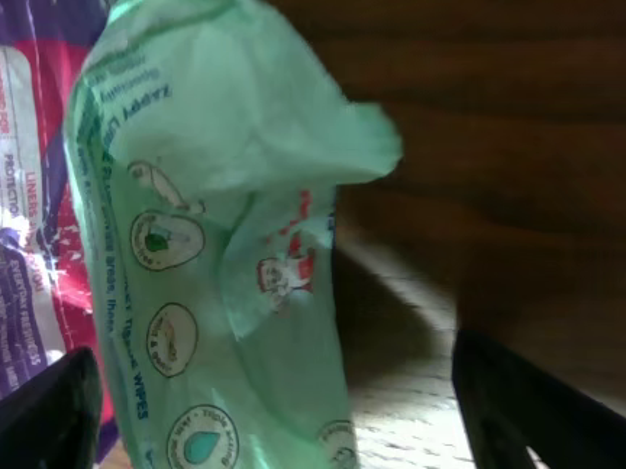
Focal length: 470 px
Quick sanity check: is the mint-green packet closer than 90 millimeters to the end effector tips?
yes
